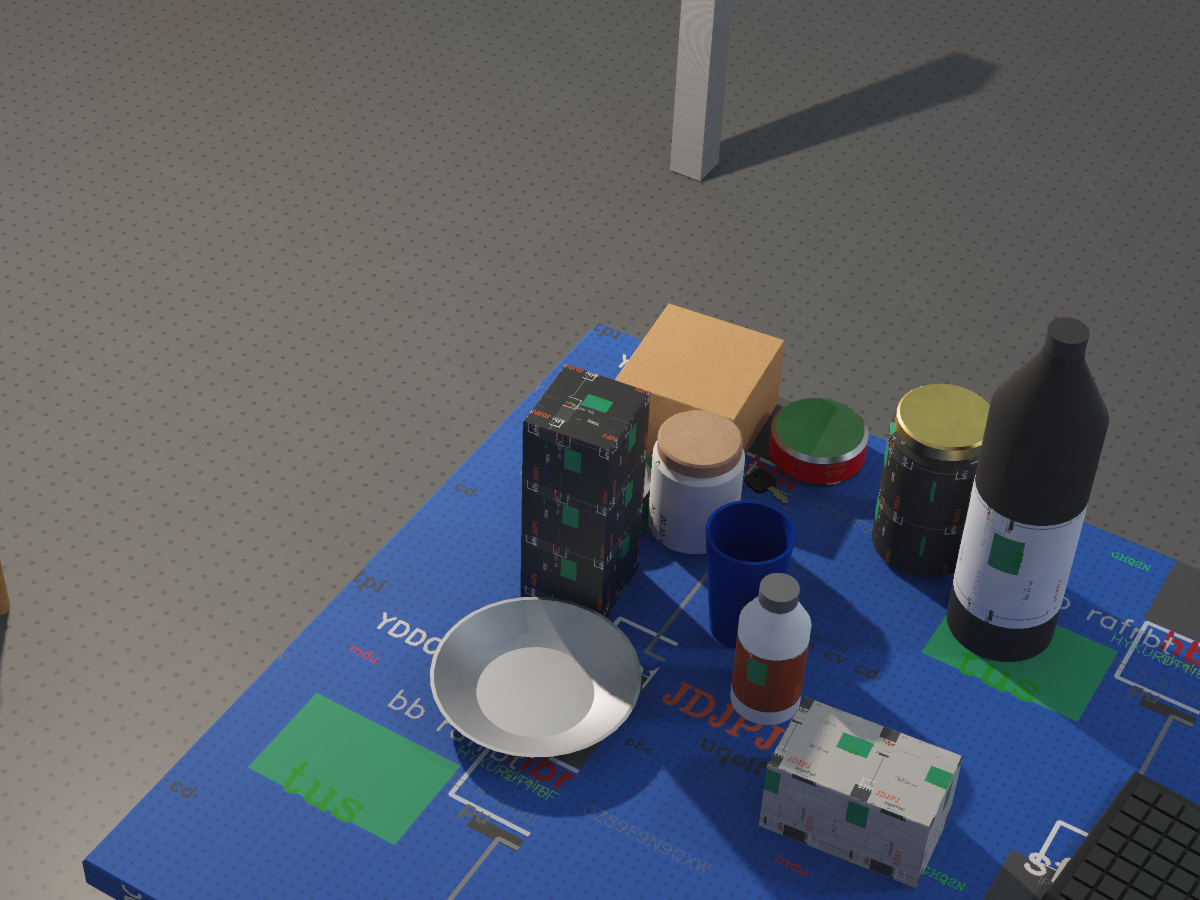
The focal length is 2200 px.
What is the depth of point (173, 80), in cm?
360.8
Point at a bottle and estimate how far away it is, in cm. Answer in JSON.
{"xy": [1029, 500], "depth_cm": 164.5}
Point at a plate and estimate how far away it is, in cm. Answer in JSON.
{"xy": [535, 677], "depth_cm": 173.3}
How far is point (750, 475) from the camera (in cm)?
191.1
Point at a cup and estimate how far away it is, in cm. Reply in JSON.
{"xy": [729, 553], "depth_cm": 176.2}
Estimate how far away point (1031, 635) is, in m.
1.749
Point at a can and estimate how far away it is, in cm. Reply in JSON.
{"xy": [818, 442], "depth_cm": 189.8}
